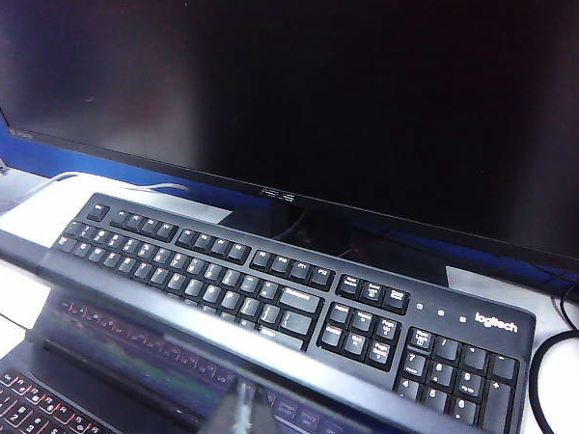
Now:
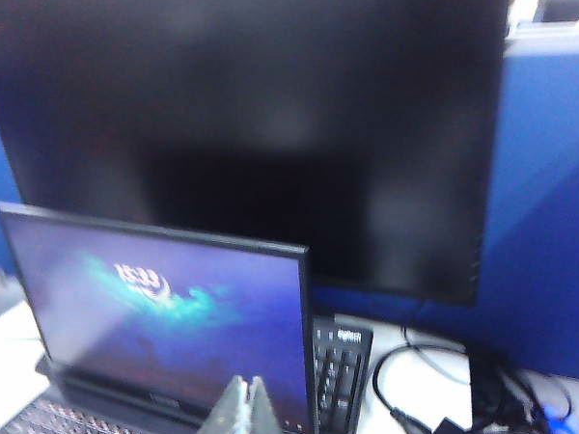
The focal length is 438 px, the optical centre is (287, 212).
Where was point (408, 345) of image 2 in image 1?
[571, 331]
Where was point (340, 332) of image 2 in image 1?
[479, 318]
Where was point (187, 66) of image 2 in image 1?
out of view
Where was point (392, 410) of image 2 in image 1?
out of view
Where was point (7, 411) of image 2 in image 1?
out of view
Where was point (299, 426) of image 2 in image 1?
out of view
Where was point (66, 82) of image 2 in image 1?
out of view
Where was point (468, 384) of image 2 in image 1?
out of view
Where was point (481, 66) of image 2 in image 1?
out of view
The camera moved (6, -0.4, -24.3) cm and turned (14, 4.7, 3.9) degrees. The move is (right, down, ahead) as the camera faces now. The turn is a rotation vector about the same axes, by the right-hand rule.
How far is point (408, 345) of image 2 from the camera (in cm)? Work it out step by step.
Same point in image 1: (571, 331)
Lens distortion: small
Without the rotation = (571, 331) rotated by (-14, -4.7, -3.9) degrees = (558, 426)
Disparity in x = 558 - 408 = 150 px
Pixels from centre = 558 - 287 = 271 px
Depth = (focal length * move right - pixels from centre * move ahead) / disparity = (438 * 6 - 271 * (-24.3)) / 150 = (2628 - (-6585.3)) / 150 = 9213.3 / 150 = 61.4 cm
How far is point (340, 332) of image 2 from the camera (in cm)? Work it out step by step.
Same point in image 1: (479, 318)
Lens distortion: small
Without the rotation = (479, 318) rotated by (-14, -4.7, -3.9) degrees = (463, 421)
Disparity in x = 463 - 340 = 123 px
Pixels from centre = 463 - 287 = 176 px
Depth = (focal length * move right - pixels from centre * move ahead) / disparity = (438 * 6 - 176 * (-24.3)) / 123 = (2628 - (-4276.8)) / 123 = 6904.8 / 123 = 56.1 cm
